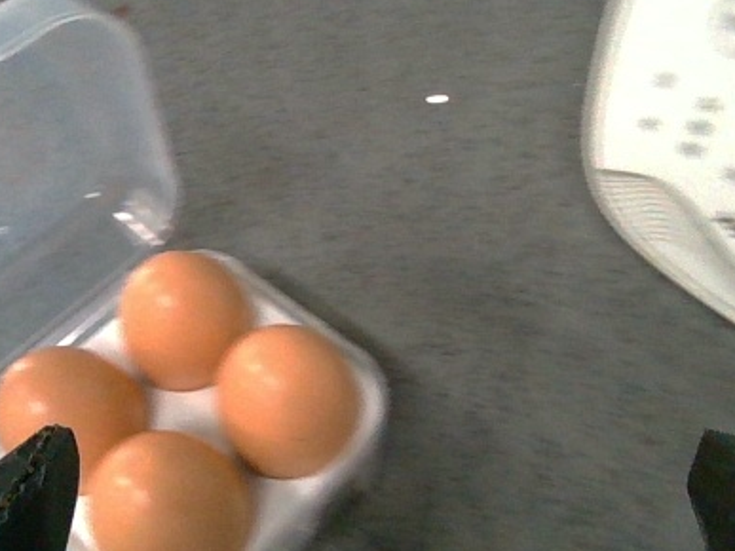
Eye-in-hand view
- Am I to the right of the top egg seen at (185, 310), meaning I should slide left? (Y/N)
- Y.
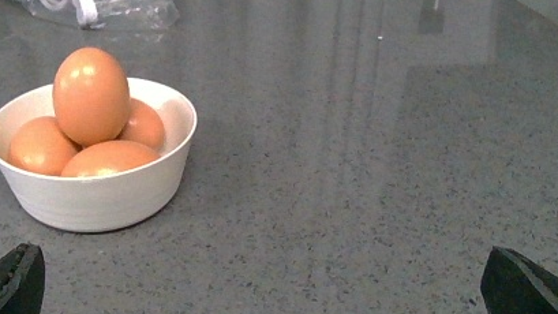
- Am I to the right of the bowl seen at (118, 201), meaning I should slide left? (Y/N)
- Y.
